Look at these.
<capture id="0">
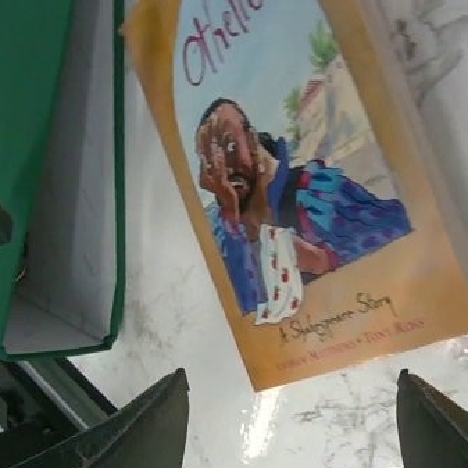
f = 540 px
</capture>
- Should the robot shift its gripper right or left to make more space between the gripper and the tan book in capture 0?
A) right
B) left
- B
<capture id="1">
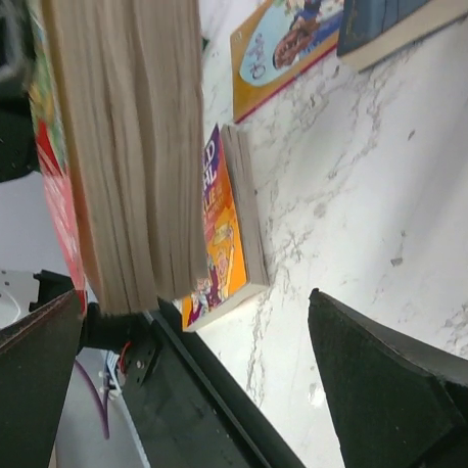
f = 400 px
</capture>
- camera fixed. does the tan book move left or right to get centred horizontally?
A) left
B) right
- B
